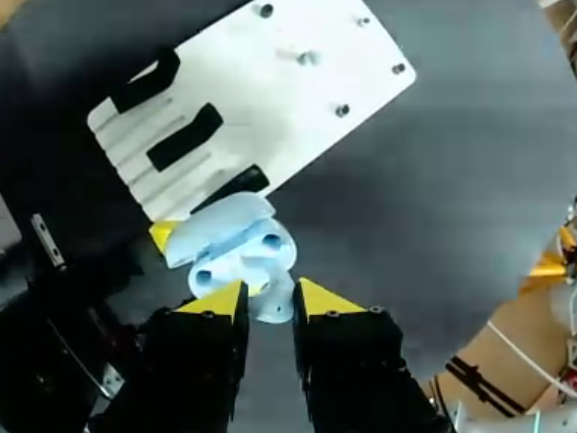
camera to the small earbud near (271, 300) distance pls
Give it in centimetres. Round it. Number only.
12

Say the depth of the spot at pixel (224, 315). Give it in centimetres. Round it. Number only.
9

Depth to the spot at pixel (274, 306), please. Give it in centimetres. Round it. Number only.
12

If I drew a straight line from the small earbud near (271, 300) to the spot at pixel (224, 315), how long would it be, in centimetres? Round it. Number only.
3

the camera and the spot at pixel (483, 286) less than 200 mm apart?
Nope.

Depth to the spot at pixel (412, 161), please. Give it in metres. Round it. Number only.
0.31

